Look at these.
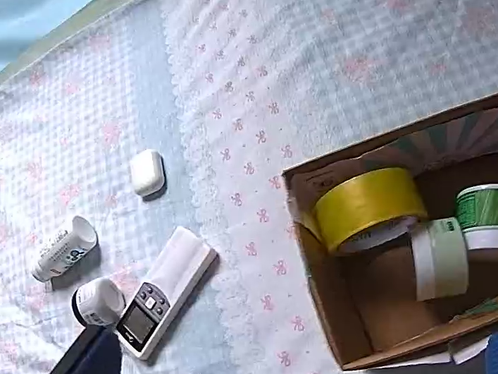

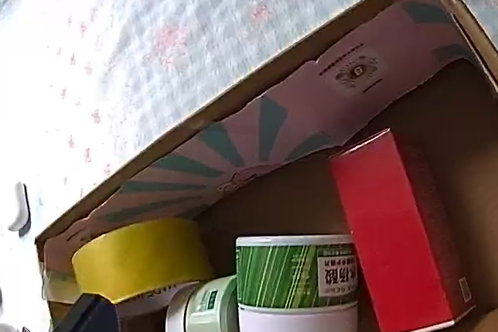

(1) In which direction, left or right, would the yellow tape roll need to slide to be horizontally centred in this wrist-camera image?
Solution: Right
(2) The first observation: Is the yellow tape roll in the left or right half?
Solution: Right
